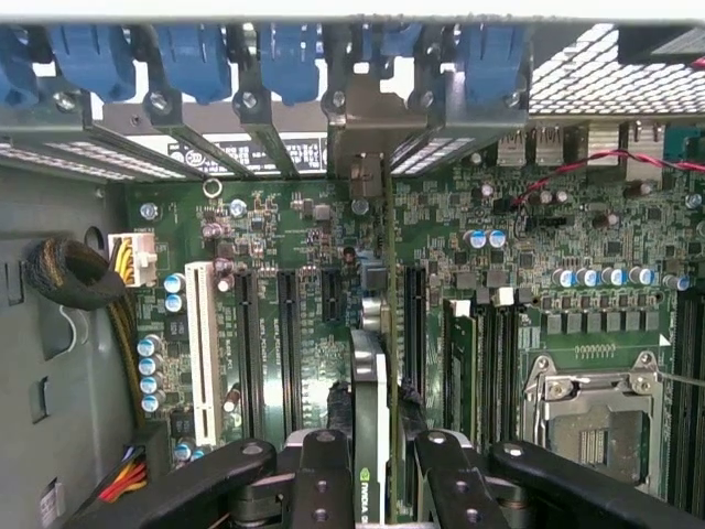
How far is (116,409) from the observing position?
19.9cm

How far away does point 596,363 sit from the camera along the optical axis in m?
0.223

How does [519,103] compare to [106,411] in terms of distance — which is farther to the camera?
[106,411]

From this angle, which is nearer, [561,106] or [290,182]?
[561,106]

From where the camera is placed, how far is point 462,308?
198 mm

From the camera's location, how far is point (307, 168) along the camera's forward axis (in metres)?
0.198

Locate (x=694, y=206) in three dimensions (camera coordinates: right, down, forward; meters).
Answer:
(0.175, -0.032, 0.219)

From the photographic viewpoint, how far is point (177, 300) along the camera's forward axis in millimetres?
202

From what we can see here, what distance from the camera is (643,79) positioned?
13.3cm

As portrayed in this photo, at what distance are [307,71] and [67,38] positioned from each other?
0.046m

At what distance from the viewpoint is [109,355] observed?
19.7cm

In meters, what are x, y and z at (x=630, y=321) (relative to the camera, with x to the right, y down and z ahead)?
(0.140, 0.026, 0.216)

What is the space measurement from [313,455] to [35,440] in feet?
0.376

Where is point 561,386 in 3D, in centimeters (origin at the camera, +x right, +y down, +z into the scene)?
(10.6, 5.9, 21.7)

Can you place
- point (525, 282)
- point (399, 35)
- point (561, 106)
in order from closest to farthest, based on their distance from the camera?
point (399, 35) → point (561, 106) → point (525, 282)

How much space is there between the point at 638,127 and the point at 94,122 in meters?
0.202

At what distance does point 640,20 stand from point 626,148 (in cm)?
14.7

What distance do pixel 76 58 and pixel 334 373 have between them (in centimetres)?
16.8

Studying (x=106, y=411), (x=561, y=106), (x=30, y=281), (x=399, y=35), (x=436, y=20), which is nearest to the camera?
(x=436, y=20)

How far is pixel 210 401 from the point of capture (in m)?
0.202

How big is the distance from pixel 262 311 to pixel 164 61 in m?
0.142

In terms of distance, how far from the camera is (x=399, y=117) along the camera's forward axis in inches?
3.99
